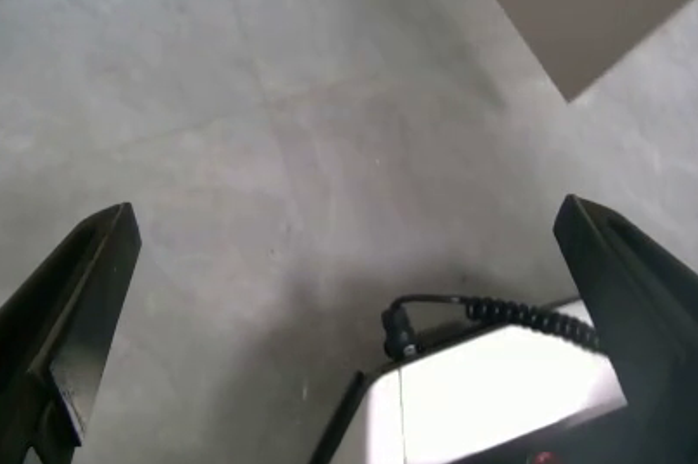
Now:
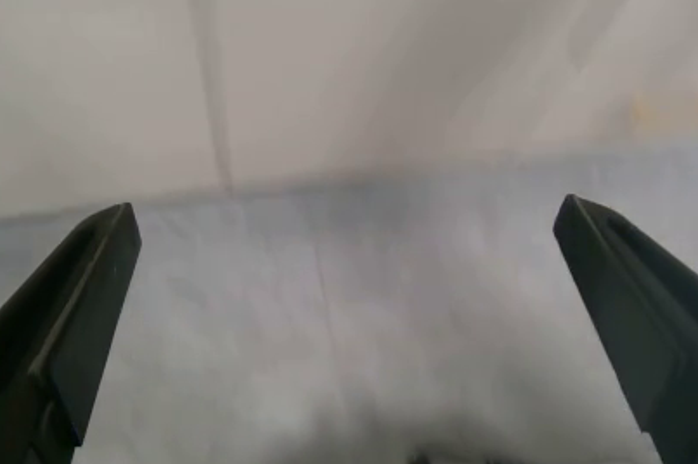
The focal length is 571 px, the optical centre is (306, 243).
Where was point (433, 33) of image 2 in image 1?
out of view
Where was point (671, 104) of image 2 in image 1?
out of view
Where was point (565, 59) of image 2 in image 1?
out of view
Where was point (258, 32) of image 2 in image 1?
out of view
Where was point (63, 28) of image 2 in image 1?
out of view
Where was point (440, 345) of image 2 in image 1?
[376, 83]
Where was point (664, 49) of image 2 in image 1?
out of view
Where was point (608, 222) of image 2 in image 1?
on the gripper
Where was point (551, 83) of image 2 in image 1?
out of view
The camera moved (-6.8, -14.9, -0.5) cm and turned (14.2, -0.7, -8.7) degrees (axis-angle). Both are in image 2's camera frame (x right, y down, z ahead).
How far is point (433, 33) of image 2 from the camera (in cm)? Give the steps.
Same point in image 1: out of view, so can't triangulate
Estimated depth ≈ 47.4 cm
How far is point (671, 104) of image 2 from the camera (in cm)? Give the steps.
Same point in image 1: out of view, so can't triangulate
Estimated depth ≈ 66.0 cm
